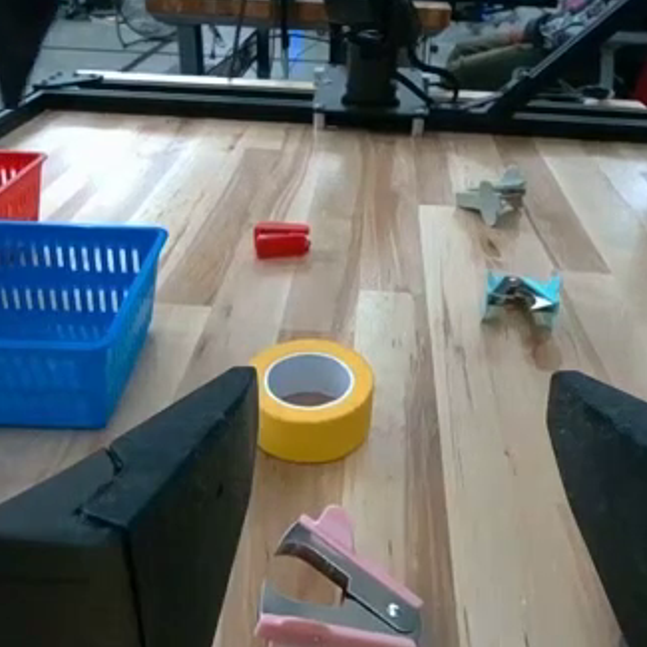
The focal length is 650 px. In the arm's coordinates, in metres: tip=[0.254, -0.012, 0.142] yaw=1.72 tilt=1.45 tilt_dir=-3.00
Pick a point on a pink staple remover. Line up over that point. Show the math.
Pink staple remover: at (373, 622)
Spot straight below the gripper: below the picture
Gap right in the picture ≈ 0.006 m
Gap up in the picture ≈ 0.057 m
Picture right, in the arm's axes = (cos(yaw), sin(yaw)) = (cos(1.72), sin(1.72)) = (-0.149, 0.989)
Picture up, in the arm's axes = (-sin(yaw), cos(yaw)) = (-0.989, -0.149)
Move = gap right × picture right + gap up × picture up = 0.006 × (-0.149, 0.989) + 0.057 × (-0.989, -0.149) = (-0.057, -0.003) m
Target = tip + move = (0.254, -0.012) + (-0.057, -0.003) = (0.197, -0.015) m
Length of the move = √((-0.057)² + (-0.003)²) = 0.057 m
Lined up before the move (within 0.02 m)? 0.057 ≥ 0.02, so no
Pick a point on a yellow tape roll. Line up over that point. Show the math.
Yellow tape roll: at (315, 379)
Spot straight below the gripper: below the picture
Gap right in the picture ≈ -0.021 m
Gap up in the picture ≈ 0.179 m
Picture right, in the arm's axes = (cos(yaw), sin(yaw)) = (cos(1.72), sin(1.72)) = (-0.149, 0.989)
Picture up, in the arm's axes = (-sin(yaw), cos(yaw)) = (-0.989, -0.149)
Move = gap right × picture right + gap up × picture up = -0.021 × (-0.149, 0.989) + 0.179 × (-0.989, -0.149) = (-0.174, -0.047) m
Target = tip + move = (0.254, -0.012) + (-0.174, -0.047) = (0.080, -0.059) m
Length of the move = √((-0.174)² + (-0.047)²) = 0.180 m
Lined up before the move (within 0.02 m)? 0.180 ≥ 0.02, so no
